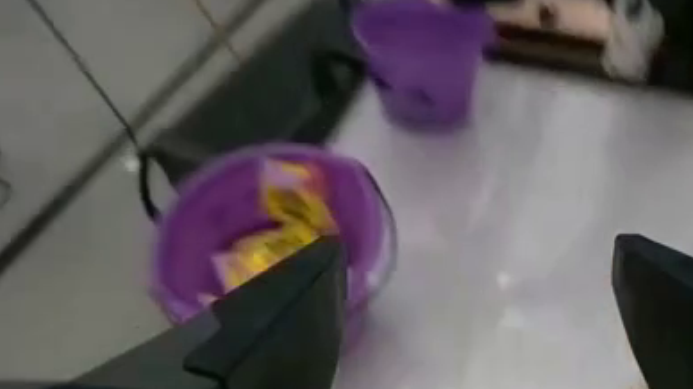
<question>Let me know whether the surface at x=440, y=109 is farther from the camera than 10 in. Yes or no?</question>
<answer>Yes</answer>
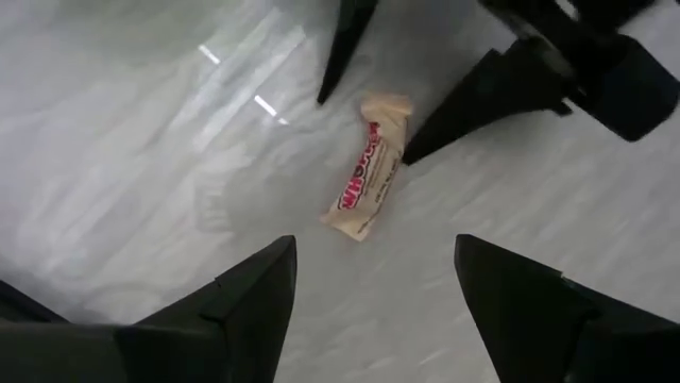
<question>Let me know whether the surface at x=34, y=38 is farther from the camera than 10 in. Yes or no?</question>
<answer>No</answer>
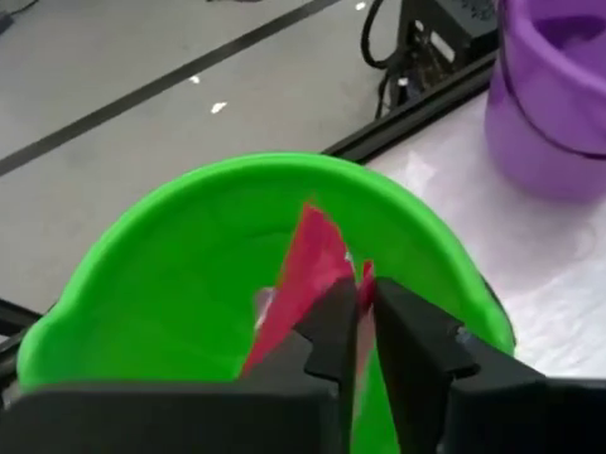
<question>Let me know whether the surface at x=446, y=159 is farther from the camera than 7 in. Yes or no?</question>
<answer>Yes</answer>
